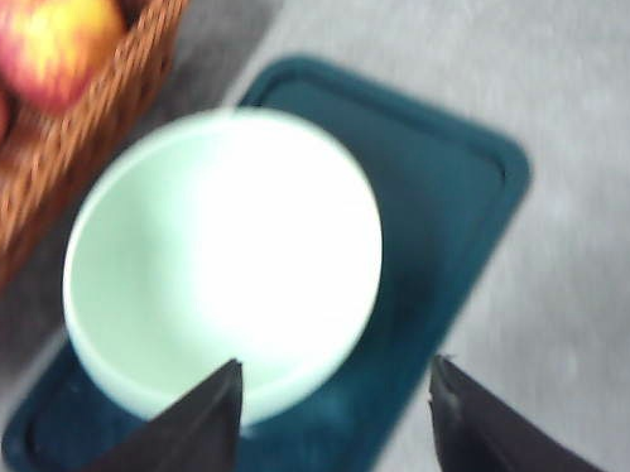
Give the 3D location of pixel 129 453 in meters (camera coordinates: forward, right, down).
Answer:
(0.085, -0.027, 0.032)

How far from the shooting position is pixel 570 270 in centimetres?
27.1

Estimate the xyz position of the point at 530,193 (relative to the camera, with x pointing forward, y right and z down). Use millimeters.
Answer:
(287, 110, -21)

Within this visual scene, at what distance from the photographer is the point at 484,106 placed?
30.8cm

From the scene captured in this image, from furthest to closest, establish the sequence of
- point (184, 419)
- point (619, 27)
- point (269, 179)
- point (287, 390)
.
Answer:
point (619, 27)
point (269, 179)
point (287, 390)
point (184, 419)

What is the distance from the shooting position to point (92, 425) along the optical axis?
0.916 ft

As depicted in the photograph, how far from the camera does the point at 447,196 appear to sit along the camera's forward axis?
0.29 metres

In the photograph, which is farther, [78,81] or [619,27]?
[619,27]

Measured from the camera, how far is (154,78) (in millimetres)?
327

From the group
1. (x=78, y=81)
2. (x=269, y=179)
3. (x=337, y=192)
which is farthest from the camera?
(x=78, y=81)

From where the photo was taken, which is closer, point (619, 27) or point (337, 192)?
point (337, 192)

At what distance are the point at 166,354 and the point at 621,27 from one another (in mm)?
295

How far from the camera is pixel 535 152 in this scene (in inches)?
11.60

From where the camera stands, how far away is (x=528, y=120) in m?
0.30

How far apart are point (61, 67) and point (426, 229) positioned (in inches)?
7.78

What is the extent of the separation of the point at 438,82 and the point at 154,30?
15.2 cm

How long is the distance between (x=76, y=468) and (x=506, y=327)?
0.21 meters

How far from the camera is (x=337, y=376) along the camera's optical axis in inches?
10.56

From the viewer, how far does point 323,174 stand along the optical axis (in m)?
0.25

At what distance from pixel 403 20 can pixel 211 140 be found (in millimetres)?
149

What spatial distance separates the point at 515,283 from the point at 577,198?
55 mm

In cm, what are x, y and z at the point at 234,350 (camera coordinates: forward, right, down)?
(27.1, -3.8, 5.4)

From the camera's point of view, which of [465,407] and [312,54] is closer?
[465,407]
